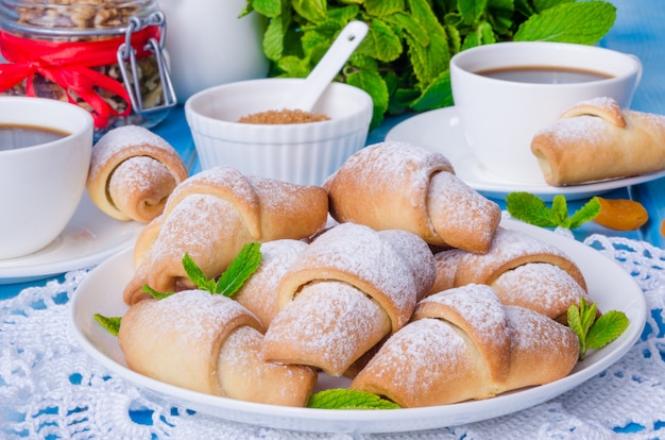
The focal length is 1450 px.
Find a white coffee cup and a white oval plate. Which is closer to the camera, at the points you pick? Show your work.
White coffee cup: at (525, 101), depth ~ 84.1 cm
White oval plate: at (363, 420), depth ~ 55.5 cm
Depths: 55.5 < 84.1
Answer: white oval plate
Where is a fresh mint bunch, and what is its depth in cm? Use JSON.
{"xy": [551, 214], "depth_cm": 78.8}
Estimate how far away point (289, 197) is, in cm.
67.8
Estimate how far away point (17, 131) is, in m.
0.786
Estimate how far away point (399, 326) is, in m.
0.603
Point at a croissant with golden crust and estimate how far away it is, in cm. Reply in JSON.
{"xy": [467, 352], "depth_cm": 58.9}
